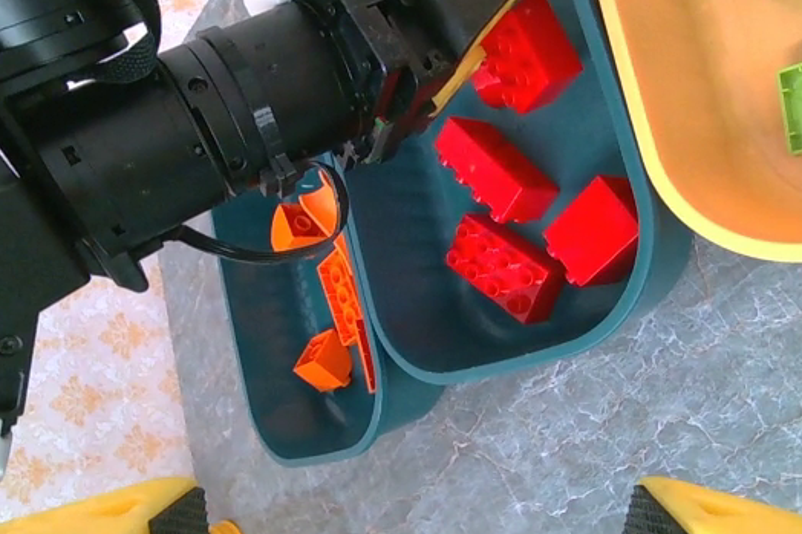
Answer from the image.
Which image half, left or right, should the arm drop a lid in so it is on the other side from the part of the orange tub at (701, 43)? Left.
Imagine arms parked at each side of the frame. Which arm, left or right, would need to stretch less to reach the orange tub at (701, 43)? Right.
